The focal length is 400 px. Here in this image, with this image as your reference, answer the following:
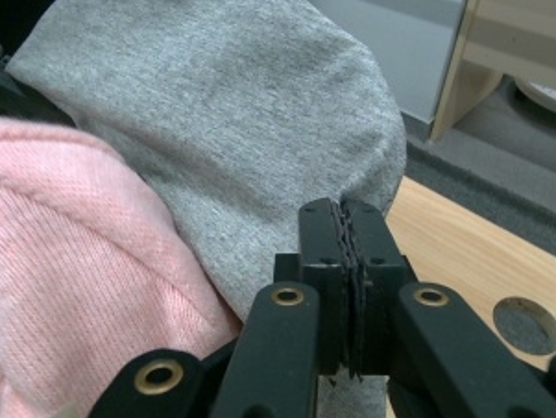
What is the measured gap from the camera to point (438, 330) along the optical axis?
6.0 centimetres

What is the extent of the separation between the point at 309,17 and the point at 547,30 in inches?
47.13

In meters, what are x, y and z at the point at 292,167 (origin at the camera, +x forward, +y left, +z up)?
(0.139, -0.005, 0.014)

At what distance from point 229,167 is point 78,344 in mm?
69

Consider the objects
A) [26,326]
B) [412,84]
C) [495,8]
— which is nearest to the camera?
[26,326]

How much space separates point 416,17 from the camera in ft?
4.059

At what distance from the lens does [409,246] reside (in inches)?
13.91

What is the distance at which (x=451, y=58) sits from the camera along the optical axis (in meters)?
1.236

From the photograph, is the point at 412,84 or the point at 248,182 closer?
the point at 248,182

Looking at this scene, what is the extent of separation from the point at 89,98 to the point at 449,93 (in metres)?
1.370

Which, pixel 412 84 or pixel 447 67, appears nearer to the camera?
pixel 447 67

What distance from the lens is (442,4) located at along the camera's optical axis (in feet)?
3.808

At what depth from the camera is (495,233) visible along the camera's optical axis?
360 millimetres

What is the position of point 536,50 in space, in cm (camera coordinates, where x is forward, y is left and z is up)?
(106.6, -72.0, 44.0)

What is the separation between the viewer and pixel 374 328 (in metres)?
0.079

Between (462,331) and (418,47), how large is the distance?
1.410m

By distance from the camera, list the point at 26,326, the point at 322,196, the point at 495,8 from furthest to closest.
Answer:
the point at 495,8 > the point at 322,196 > the point at 26,326

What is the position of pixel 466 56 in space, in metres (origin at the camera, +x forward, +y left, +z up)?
(1.219, -0.592, 0.479)

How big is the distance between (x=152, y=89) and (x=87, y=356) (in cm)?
9.7

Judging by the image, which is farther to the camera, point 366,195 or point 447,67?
point 447,67

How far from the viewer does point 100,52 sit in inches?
6.67

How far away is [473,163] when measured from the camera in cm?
134.6

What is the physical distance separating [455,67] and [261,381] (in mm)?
1409
